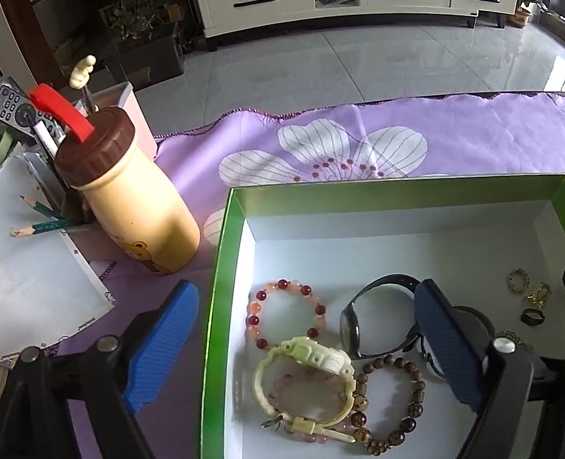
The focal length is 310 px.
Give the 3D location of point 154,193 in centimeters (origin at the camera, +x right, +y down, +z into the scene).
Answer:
(-9.4, -2.4, 20.8)

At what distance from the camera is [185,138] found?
357 mm

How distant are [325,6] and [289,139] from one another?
144.7cm

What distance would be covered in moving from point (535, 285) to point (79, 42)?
3.488 metres

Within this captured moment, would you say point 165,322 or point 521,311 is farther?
point 521,311

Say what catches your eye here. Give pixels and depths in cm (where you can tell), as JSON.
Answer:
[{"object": "brown bead bracelet", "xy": [392, 406]}, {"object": "red bead bracelet", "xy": [286, 313]}, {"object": "green box", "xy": [405, 188], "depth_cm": 19.5}, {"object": "black watch", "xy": [370, 321], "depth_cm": 21.3}, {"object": "cream watch", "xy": [305, 376], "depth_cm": 19.7}]

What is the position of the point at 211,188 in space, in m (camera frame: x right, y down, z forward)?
(-0.074, -0.042, 0.309)

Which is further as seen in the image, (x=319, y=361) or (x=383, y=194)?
(x=383, y=194)

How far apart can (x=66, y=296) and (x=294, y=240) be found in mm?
204

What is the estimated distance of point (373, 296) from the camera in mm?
223

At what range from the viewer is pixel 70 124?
154 mm

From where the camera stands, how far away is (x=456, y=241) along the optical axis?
0.232m

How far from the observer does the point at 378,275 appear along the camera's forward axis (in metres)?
0.231

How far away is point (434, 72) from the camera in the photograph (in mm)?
1122

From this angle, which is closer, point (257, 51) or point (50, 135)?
point (50, 135)

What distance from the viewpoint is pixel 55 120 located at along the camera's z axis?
0.216m

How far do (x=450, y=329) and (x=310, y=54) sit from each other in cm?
149.5

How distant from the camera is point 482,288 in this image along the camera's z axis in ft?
0.679
